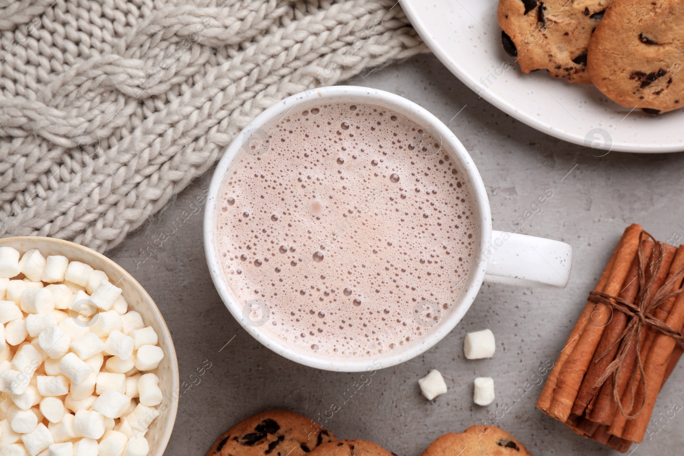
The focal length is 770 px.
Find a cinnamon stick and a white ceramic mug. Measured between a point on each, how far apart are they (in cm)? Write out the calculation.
Cinnamon stick: at (592, 331), depth ≈ 29.5 cm
White ceramic mug: at (488, 252), depth ≈ 24.7 cm
Offset in the image plane ≈ 5.8 cm
Depth offset = 29.5 - 24.7 = 4.8 cm
Straight-line distance = √(offset in the image plane² + depth offset²) = √(5.8² + 4.8²) = 7.5 cm
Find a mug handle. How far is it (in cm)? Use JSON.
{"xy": [528, 261], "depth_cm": 25.4}
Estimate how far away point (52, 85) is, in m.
0.291
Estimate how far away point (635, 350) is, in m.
0.290
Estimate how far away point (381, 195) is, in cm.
25.1
